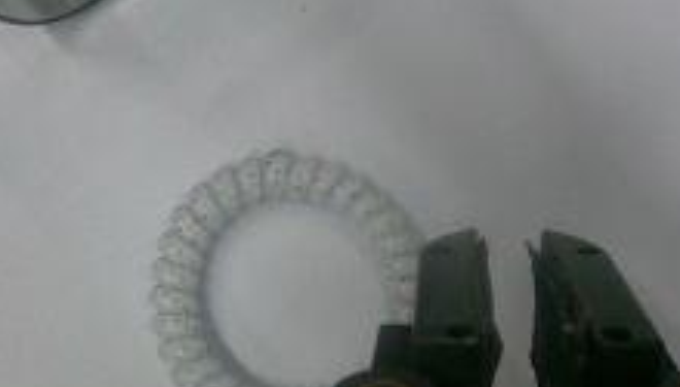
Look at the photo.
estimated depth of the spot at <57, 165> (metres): 0.14
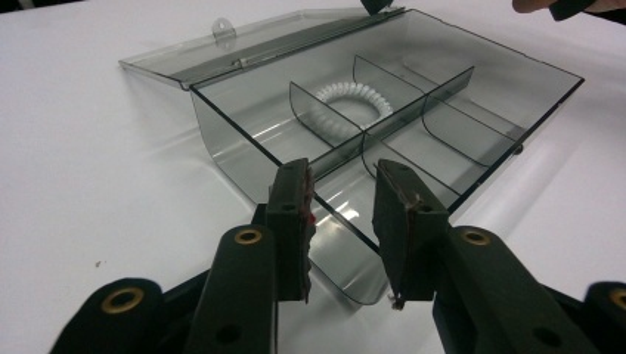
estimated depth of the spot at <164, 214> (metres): 0.16
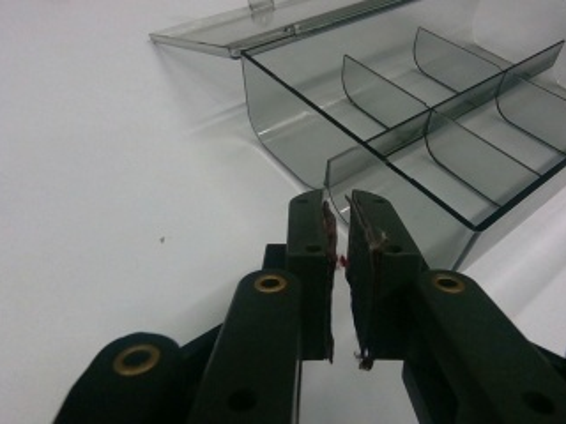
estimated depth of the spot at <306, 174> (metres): 0.17
